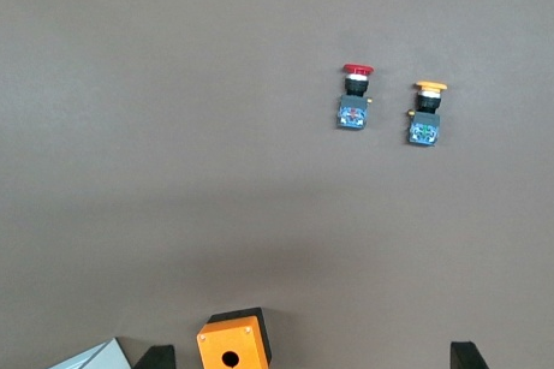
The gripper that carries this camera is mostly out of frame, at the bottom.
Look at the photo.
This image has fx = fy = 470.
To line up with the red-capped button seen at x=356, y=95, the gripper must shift right.
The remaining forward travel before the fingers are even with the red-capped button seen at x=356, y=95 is 430 mm.
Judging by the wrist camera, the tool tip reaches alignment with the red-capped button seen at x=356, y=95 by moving up.
